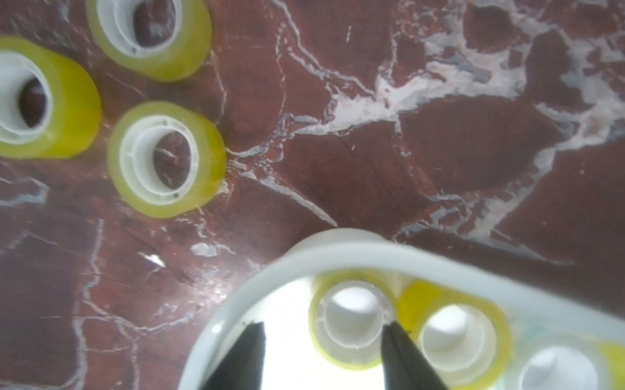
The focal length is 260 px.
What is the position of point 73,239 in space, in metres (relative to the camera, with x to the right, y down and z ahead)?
(-0.124, 0.021, 0.139)

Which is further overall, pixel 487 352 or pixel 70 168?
pixel 70 168

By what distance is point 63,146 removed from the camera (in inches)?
4.87

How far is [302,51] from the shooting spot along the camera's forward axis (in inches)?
4.83

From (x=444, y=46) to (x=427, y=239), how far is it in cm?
8.8

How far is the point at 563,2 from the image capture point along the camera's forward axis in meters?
0.114

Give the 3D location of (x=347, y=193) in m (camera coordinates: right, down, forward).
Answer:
(0.018, -0.001, 0.129)

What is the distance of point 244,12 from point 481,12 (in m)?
0.112

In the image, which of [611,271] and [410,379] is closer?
[410,379]

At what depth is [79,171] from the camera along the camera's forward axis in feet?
0.443

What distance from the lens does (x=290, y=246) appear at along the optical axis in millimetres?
134

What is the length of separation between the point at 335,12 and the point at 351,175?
73 millimetres

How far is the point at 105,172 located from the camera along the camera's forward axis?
0.135 meters

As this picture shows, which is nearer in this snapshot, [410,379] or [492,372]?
[410,379]

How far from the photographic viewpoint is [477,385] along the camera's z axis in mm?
112

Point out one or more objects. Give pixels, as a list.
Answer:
- tape roll (352, 356)
- storage box (357, 248)

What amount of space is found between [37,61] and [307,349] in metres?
0.170

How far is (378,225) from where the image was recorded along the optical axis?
5.12 inches
